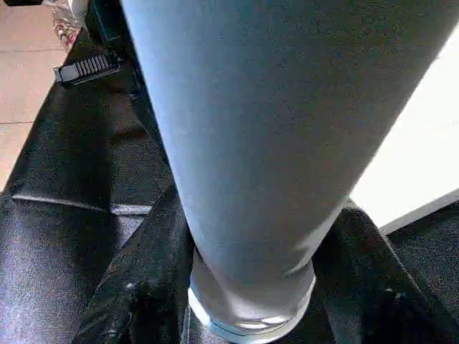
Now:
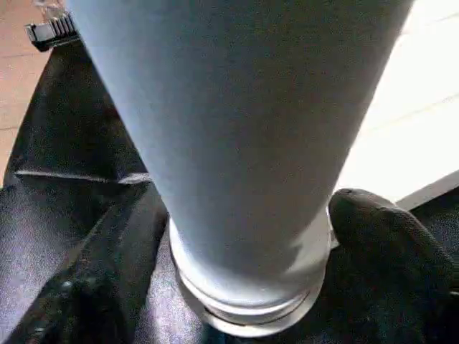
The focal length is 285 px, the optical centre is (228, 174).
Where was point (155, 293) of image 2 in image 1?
hidden
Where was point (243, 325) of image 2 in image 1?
out of view
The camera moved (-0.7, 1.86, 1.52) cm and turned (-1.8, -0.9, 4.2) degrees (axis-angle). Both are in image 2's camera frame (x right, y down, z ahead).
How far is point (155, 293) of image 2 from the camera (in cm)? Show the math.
Match in image 1: hidden, so can't triangulate
Depth by eye ≈ 12.9 cm
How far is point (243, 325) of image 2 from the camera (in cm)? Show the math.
Match in image 1: out of view, so can't triangulate
Depth by eye ≈ 9.8 cm
